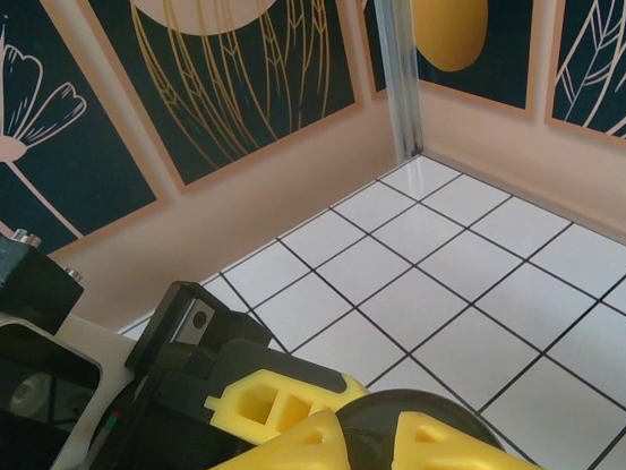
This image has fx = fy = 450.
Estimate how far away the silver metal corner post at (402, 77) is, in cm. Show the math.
Real span ≈ 5.1 cm
Endpoints: (387, 80), (417, 76)
Apparent span = √((417 − 387)² + (80 − 76)²) = 30 px
Distance from the camera = focal length × real span / apparent span = 450 × 5.1 / 30 = 76.5 cm
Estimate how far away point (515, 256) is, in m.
0.574
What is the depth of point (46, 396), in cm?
9.8
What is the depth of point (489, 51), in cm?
60.8
